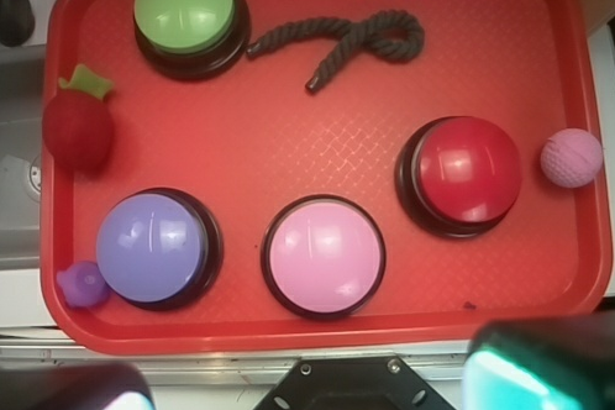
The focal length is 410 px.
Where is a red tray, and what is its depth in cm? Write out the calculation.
Position in the image: (241, 140)
Opposite edges: (43, 157), (598, 131)
Apparent span = √((598 - 43)² + (157 - 131)²) = 556 px
True span ≈ 42.5 cm
Depth = focal length × true span / apparent span = 410 × 42.5 / 556 = 31.3 cm
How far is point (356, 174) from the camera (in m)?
0.31
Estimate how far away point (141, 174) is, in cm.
31.3
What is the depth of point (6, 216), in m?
0.32
